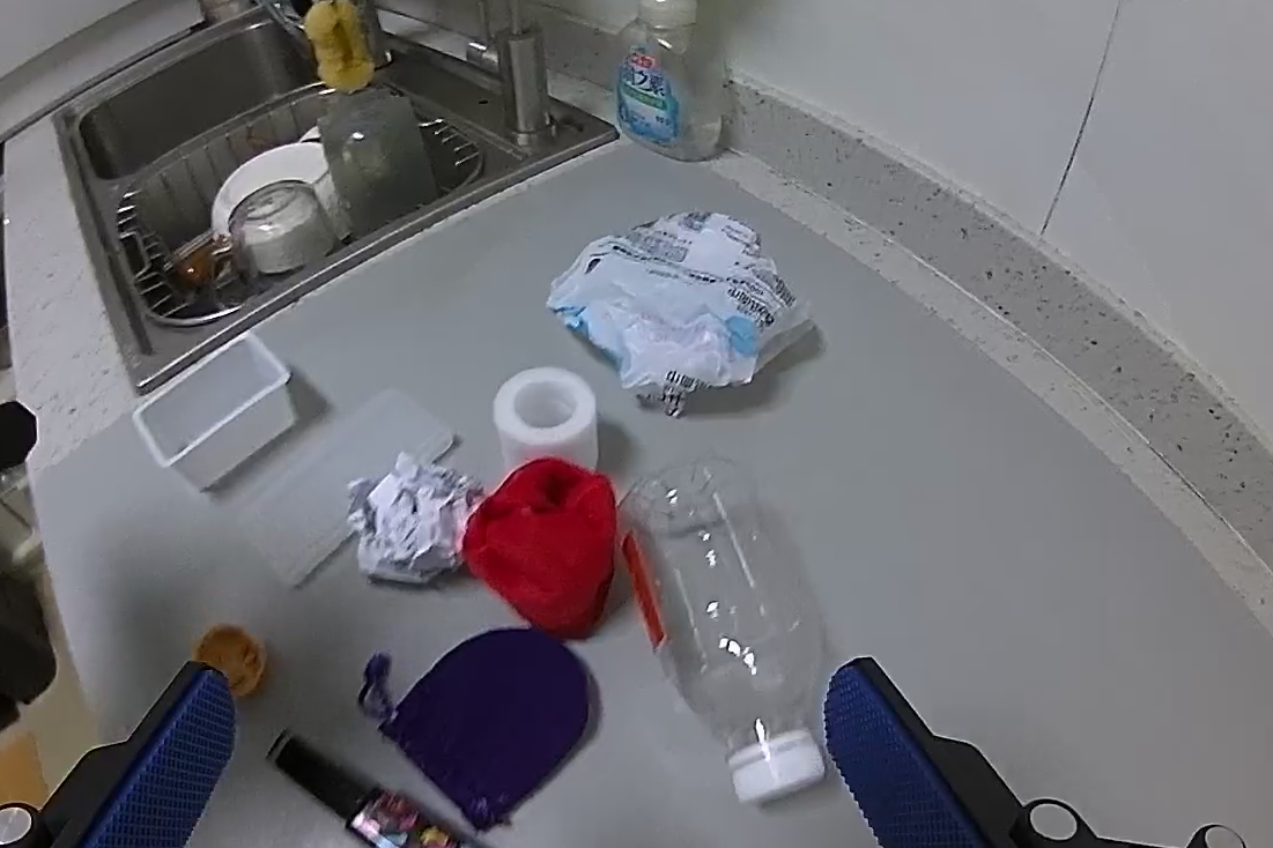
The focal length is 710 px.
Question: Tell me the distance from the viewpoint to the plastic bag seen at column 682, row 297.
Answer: About 31.4 cm.

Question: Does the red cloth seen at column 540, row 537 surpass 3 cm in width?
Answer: Yep.

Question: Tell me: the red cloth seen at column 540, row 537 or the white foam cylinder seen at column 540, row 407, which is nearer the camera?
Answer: The red cloth.

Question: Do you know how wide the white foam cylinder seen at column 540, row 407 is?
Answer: About 4.2 cm.

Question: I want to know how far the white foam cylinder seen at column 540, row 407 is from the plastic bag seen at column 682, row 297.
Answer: About 8.4 cm.

